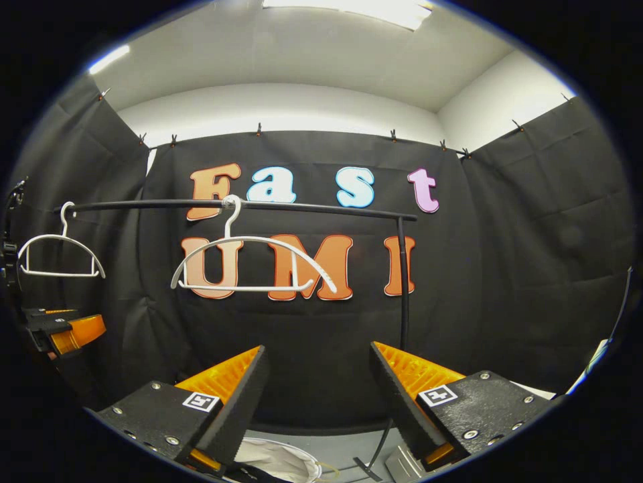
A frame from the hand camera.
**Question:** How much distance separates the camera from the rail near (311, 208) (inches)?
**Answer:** 17.2

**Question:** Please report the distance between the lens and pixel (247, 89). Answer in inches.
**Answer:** 54.6

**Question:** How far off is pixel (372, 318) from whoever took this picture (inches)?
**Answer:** 34.9

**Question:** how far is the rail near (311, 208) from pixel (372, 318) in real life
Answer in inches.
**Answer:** 27.5

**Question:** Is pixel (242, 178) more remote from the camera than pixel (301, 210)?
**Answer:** Yes

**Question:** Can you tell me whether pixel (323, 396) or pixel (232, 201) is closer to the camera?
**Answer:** pixel (232, 201)

